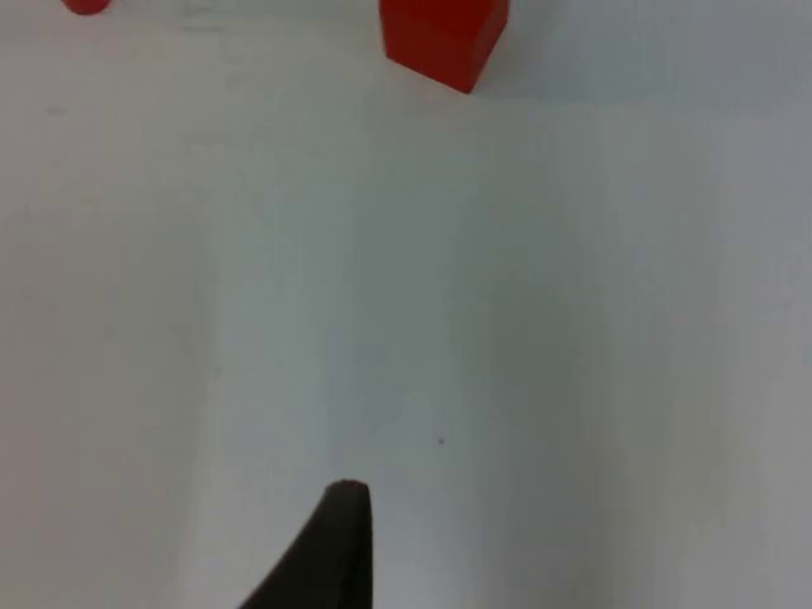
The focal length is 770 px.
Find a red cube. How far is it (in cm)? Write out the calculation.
Location: (444, 31)
Edge pixels: (385, 46), (495, 46)
Apparent size = 495 - 385 = 110 px
Physical size ≈ 5.6 cm
Depth = focal length × physical size / apparent size = 770 × 5.6 / 110 = 39.2 cm
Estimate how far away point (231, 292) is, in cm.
38.4
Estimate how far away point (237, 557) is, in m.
0.352
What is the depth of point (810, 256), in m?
0.372
